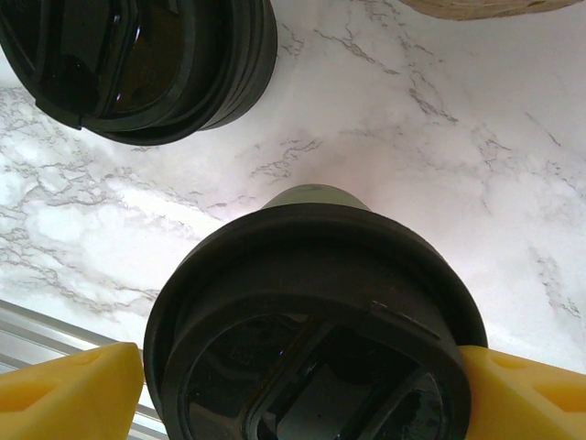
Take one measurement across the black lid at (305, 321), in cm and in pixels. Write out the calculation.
Real size ≈ 8.3 cm
Edge pixels: (149, 321), (481, 321)
Size in pixels = 481 - 149 = 332 px
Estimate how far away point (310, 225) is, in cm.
8.2
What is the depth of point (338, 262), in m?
0.079
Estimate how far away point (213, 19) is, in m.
0.110
